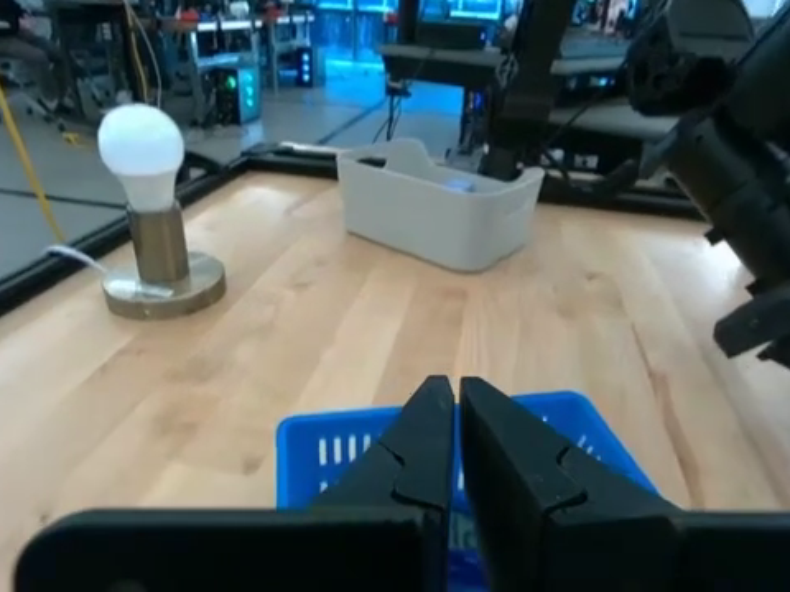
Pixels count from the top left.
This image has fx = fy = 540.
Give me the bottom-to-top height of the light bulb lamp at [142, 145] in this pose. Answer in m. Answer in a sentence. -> The light bulb lamp at [142, 145] stands 0.147 meters high.
